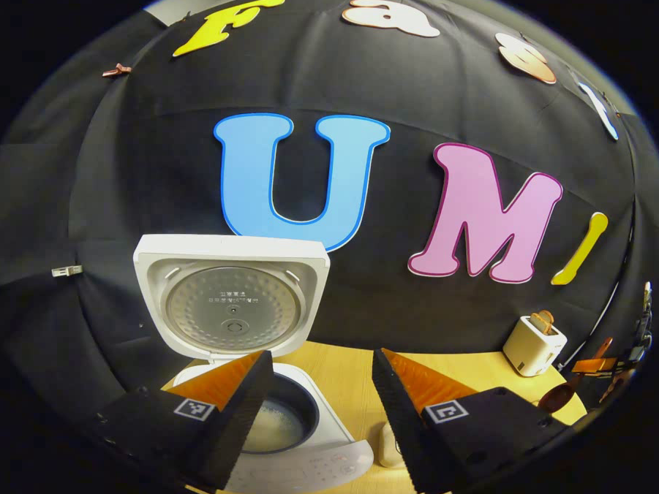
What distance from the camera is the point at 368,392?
0.464 m

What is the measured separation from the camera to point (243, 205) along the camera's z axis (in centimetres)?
43.4

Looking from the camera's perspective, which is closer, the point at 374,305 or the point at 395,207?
the point at 395,207

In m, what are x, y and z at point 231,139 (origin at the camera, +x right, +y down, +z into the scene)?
(-0.189, -0.239, 0.382)

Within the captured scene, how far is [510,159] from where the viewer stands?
338mm

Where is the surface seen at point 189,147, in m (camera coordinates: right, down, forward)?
(-0.297, -0.245, 0.394)

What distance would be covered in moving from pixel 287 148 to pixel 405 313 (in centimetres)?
49.3

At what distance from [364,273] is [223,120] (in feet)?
1.533

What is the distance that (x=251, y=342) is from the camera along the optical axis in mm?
338

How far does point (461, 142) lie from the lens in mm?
348

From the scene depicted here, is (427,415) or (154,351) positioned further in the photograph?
(154,351)

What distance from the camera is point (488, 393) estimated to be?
0.062m

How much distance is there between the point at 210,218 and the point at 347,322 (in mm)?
433

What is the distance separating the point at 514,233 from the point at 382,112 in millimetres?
396

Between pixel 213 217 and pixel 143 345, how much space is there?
22.40 inches

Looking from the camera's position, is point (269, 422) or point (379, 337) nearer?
point (269, 422)

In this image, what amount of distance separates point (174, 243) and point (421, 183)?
0.405 meters

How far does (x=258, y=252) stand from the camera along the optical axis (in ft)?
0.831

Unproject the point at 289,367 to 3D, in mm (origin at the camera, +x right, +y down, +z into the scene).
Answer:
(-70, 241, 358)

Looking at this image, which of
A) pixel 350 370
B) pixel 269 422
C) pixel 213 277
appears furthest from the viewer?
pixel 350 370

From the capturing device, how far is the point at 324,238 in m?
0.446

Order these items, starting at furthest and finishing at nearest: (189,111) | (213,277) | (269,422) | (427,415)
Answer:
(189,111), (269,422), (213,277), (427,415)

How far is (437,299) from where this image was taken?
502mm
